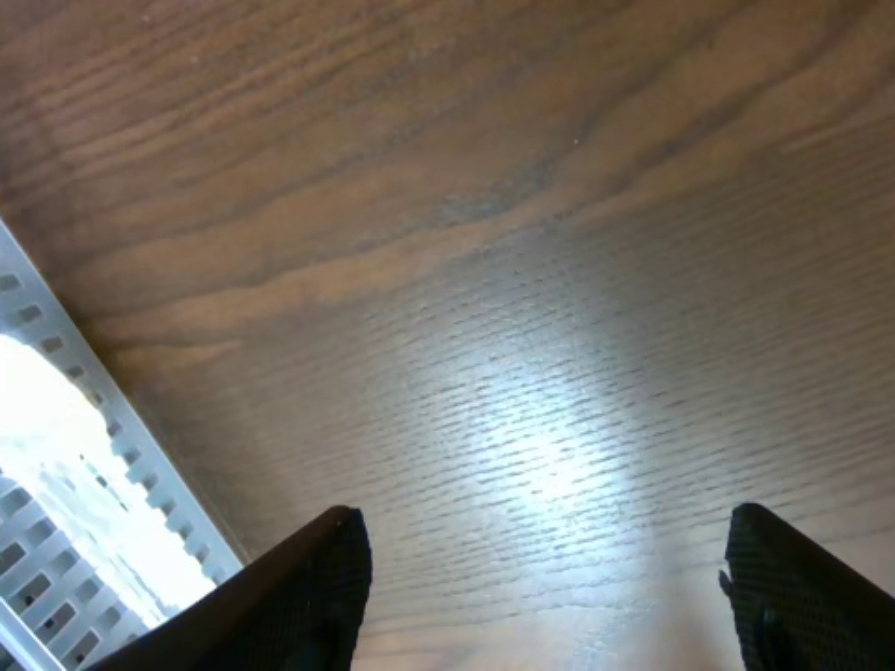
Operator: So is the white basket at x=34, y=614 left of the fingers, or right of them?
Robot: The answer is left.
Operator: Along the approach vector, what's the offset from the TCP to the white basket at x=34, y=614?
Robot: That'd be 6.8 cm.
